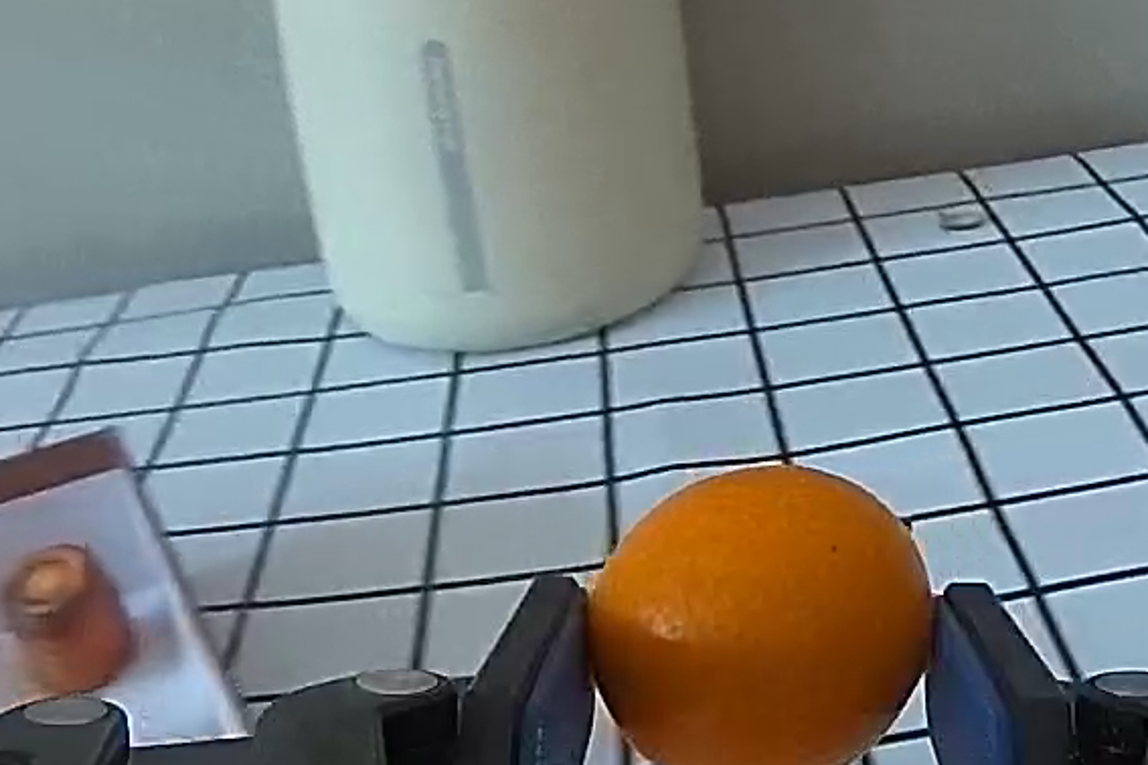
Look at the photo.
Which side of the small round orange fruit @ (760, 624), left or right in the camera view, faces away from the black grid @ (1130, 377)?
A. left B. right
A

A person facing toward the camera: which side of the black grid @ (1130, 377) is the small round orange fruit @ (760, 624) on for them, left or right?
A. left B. right
B

Suppose scene points in front of the lens get negative z values. Which object's z is the minimum of the two, the black grid @ (1130, 377) or the small round orange fruit @ (760, 624)?
A. the small round orange fruit B. the black grid
B

